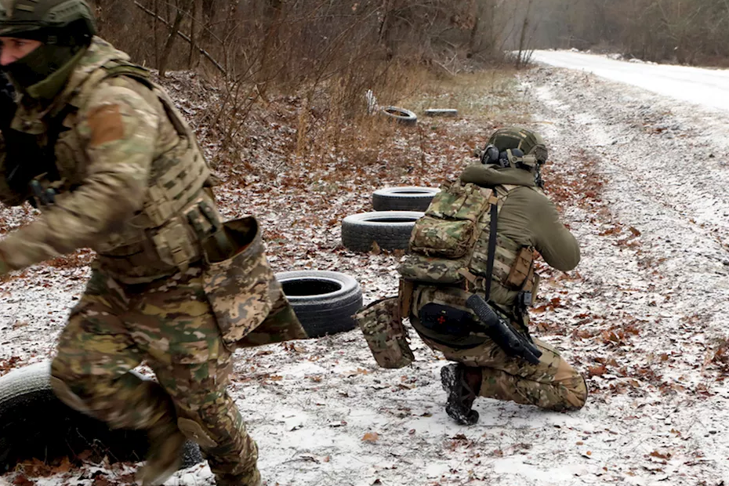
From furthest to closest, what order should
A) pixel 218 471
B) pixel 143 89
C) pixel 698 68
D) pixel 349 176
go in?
pixel 698 68 > pixel 349 176 > pixel 218 471 > pixel 143 89

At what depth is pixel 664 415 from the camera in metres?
4.41

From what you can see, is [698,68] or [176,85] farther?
[698,68]

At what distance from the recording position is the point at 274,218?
9.21 meters

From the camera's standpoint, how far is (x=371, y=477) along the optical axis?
3.77 metres

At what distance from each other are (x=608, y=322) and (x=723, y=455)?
2.06 meters

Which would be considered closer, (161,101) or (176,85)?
(161,101)

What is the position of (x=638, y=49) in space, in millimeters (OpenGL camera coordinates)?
(19546, 13857, -55682)

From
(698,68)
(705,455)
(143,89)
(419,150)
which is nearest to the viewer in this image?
(143,89)

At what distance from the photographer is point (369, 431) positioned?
4.28 m

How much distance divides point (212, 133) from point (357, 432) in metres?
8.75

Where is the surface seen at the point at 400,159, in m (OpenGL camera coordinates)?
(0.61, 1.42, -12.93)

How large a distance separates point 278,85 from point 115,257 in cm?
1025

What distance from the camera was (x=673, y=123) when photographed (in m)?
15.0

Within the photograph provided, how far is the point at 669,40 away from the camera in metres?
50.9

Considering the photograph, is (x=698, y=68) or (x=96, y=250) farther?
(x=698, y=68)

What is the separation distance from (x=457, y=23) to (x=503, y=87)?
3.67 metres

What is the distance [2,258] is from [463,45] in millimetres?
38239

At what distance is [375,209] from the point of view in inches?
360

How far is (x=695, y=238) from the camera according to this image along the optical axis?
777 cm

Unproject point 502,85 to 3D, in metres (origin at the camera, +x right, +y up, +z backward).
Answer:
(5.33, 6.10, -29.78)

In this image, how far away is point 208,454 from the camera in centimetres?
320

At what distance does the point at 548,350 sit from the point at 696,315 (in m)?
2.05
